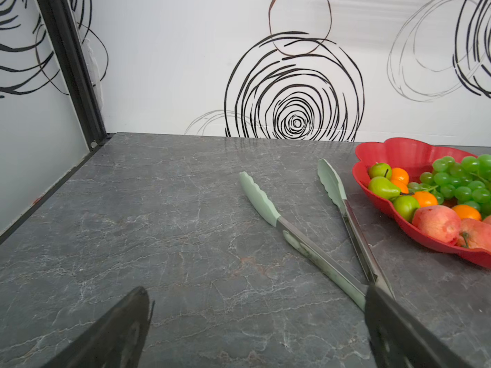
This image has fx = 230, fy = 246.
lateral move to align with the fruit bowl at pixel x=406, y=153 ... Right 10.4 inches
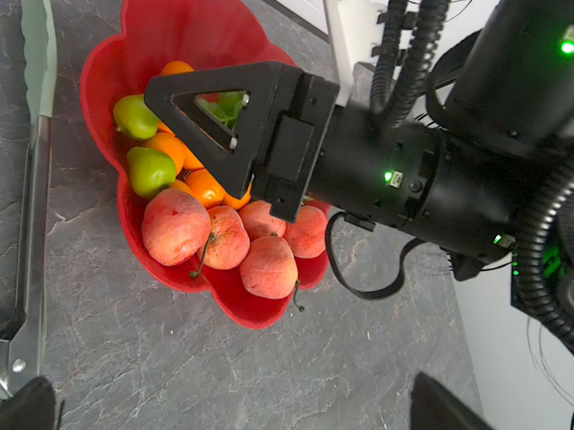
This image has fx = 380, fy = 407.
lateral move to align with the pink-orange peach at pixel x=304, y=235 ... Right 2.4 inches
